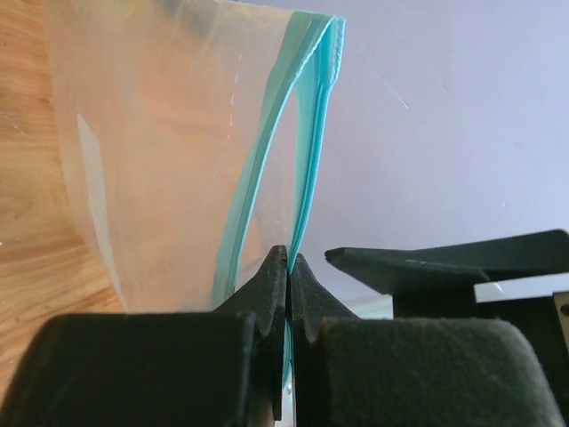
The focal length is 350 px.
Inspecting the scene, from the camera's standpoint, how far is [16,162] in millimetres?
294

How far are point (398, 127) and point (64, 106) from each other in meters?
0.549

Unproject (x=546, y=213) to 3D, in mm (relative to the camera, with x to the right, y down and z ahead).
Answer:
(465, -7, 621)

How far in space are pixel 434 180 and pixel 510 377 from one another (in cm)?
69.1

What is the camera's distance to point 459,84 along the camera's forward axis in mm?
631

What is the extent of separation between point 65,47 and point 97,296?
25.5 cm

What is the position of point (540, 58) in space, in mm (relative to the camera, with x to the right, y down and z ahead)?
(429, -272, 589)

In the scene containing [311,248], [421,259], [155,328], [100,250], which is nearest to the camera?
[155,328]

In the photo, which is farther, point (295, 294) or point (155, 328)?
point (295, 294)

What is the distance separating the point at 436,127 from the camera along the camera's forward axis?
0.652 meters

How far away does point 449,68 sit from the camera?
2.072ft

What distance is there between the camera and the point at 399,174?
68.3cm

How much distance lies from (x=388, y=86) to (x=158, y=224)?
0.507m

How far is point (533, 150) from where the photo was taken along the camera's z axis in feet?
2.008

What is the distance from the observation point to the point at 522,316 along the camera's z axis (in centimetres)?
18.8

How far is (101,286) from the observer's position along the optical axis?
0.357 metres

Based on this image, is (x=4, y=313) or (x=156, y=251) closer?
(x=4, y=313)
